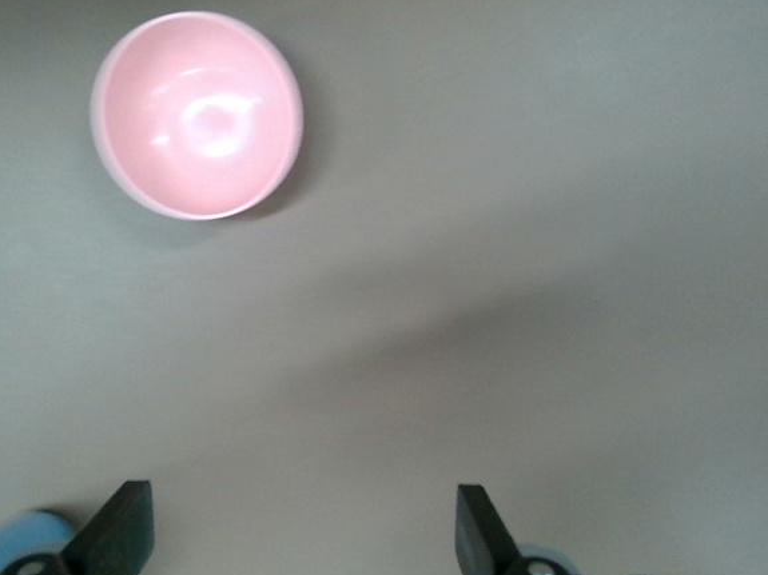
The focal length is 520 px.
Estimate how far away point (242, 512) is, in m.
0.45
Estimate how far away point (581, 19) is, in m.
0.41
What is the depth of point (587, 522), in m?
0.48
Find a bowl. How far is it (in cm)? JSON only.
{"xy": [197, 100], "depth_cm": 38.3}
